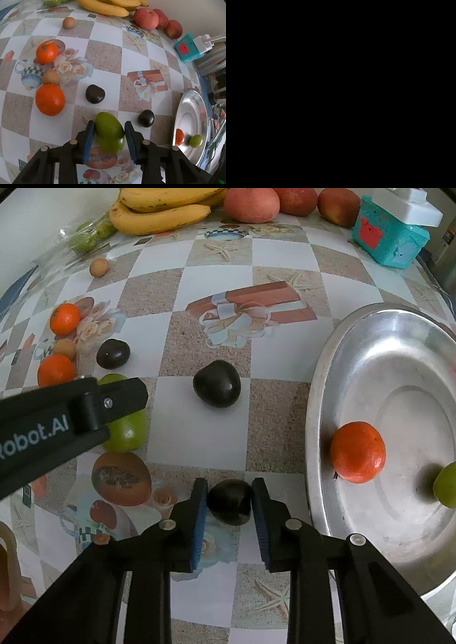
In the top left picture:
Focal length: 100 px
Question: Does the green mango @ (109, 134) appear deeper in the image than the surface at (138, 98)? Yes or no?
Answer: no

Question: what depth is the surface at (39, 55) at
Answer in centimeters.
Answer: That's 10.9cm.

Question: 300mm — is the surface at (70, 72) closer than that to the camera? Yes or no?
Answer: yes

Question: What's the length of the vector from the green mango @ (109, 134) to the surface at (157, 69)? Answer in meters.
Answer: 0.177m or so.

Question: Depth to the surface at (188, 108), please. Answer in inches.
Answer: About 8.8in from the camera.

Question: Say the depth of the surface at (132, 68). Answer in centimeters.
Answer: Close to 18.3cm.

